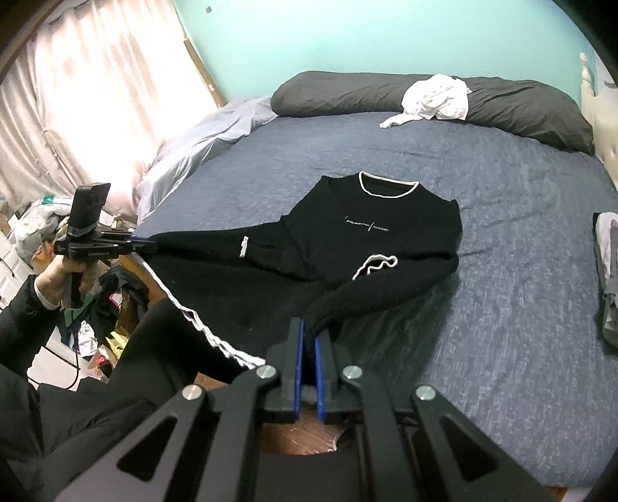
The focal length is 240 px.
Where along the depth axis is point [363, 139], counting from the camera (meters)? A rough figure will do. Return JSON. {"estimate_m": 0.83}
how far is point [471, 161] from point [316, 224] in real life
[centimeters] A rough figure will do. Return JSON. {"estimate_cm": 57}
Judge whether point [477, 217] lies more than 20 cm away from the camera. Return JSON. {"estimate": true}
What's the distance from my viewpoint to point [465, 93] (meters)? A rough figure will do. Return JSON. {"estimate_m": 0.66}
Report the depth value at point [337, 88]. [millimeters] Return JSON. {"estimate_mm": 1001}
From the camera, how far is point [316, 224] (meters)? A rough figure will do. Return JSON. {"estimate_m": 0.56}
